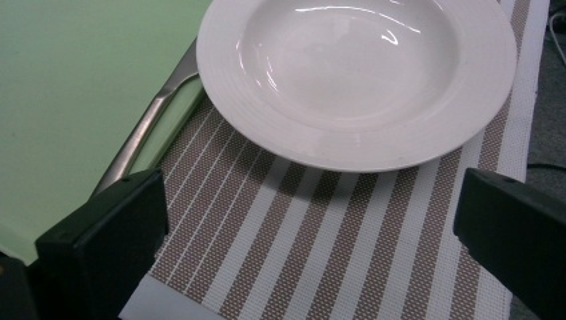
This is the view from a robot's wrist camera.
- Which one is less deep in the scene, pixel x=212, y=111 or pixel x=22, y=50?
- pixel x=212, y=111
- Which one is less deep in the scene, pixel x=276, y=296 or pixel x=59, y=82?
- pixel x=276, y=296
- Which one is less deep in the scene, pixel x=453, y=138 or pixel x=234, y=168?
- pixel x=453, y=138
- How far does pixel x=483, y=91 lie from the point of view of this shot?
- 178mm
